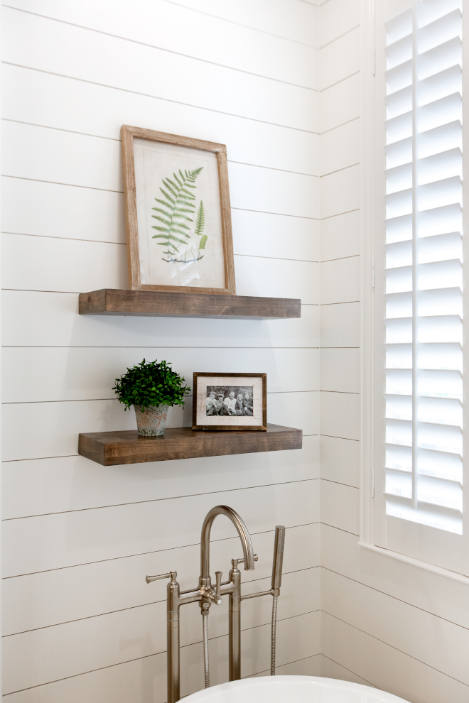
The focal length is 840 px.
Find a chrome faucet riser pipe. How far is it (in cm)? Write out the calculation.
Position in the image: (234, 626)
Edge pixels: (234, 559), (234, 680)
Span in the image = 680 - 559 = 121 px
Actual span ~ 34.5 cm
Distance = focal length * actual span / span in the image = 840 * 34.5 / 121 = 239.5 cm
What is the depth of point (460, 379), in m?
2.22
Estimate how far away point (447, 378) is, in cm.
225.8
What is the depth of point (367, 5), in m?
2.52
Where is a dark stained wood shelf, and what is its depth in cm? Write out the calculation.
Position in the image: (182, 445)
Edge pixels: (78, 449), (302, 439)
Span in the image = sqrt((302 - 78)**2 + (449 - 439)**2) = 224 px
Actual span ~ 61.2 cm
Distance = focal length * actual span / span in the image = 840 * 61.2 / 224 = 229.5 cm
